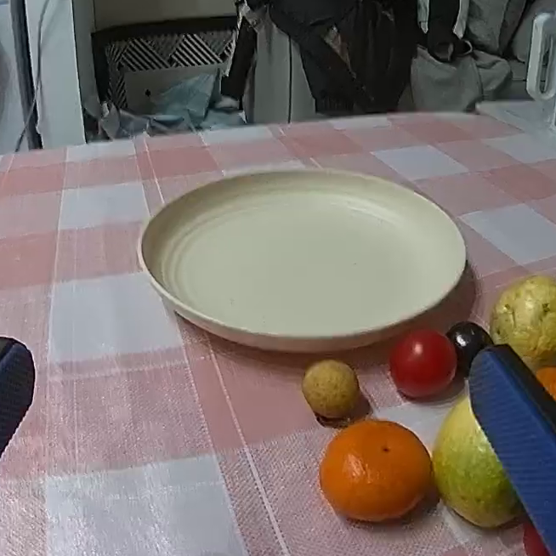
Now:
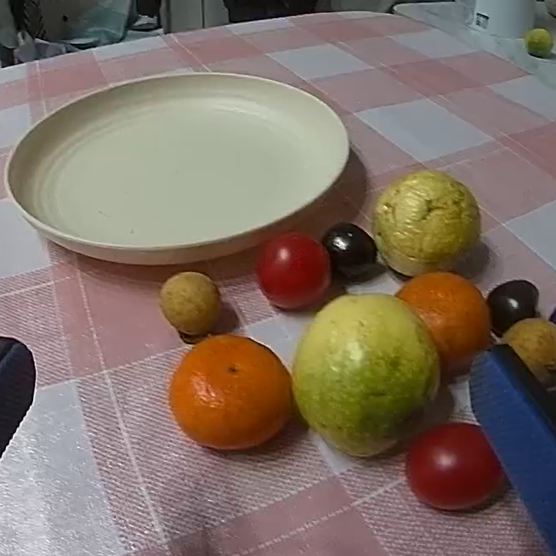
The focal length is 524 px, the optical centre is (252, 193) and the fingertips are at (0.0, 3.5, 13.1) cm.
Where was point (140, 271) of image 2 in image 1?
[275, 357]
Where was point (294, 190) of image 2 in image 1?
[419, 290]
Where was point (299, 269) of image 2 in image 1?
[432, 363]
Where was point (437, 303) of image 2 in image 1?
[553, 394]
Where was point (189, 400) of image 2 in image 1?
[344, 476]
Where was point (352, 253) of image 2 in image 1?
[471, 349]
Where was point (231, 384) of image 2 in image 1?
[385, 462]
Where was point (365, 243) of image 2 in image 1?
[484, 340]
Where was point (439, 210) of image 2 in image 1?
[553, 312]
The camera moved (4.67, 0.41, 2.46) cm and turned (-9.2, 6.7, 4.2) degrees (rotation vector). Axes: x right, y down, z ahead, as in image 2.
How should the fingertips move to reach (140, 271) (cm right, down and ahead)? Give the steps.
In image 1: (275, 357)
Lens distortion: small
Without the rotation = (275, 357) rotated by (9.2, -6.7, -4.2) degrees = (222, 269)
Parallax in x = 222 - 140 = 82 px
Pixels from centre = 222 - 252 = -30 px
Depth = (focal length * move right - pixels from centre * move ahead) / parallax = (524 * 4.67 - (-30) * 2.46) / 82 = (2447.08 - (-73.8)) / 82 = 2520.88 / 82 = 30.7 cm
Right of the camera: about -6.7 cm
Down from the camera: about 4.7 cm
From the fingertips = (right, down, depth) - fingertips = (-6.7, 4.7, 30.7) - (0.0, 3.5, 13.1) = (-6.7, 1.2, 17.6) cm
Between the fingers? no
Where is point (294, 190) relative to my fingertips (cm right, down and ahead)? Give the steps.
In image 1: (419, 290)
Lens distortion: too large to triangulate
Depth: about 34.5 cm
Right of the camera = (x - centre x) * depth / focal length = (294 - 252) * 34.5 / 524 = 2.8 cm
Down from the camera = (y - centre y) * depth / focal length = (190 - 193) * 34.5 / 524 = -0.2 cm
From the fingertips = (right, down, depth) - fingertips = (2.8, -0.2, 34.5) - (0.0, 3.5, 13.1) = (2.8, -3.7, 21.4) cm
Between the fingers? no
